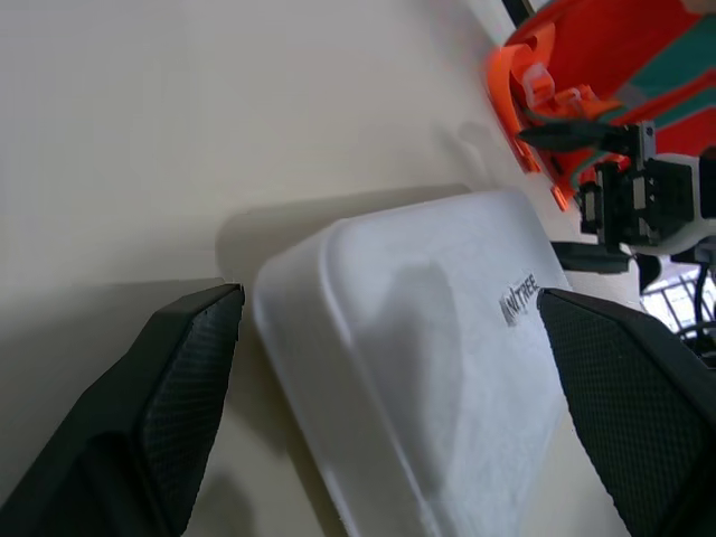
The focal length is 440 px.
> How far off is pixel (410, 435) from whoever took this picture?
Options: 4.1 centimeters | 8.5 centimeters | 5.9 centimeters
8.5 centimeters
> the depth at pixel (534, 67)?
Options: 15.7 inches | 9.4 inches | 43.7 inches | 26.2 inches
15.7 inches
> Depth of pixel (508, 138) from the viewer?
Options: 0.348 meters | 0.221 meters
0.348 meters
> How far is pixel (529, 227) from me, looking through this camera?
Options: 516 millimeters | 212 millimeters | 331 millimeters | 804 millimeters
212 millimeters
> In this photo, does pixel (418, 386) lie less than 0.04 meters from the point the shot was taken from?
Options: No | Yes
No
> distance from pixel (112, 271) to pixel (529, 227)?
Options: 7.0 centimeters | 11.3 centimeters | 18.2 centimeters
18.2 centimeters
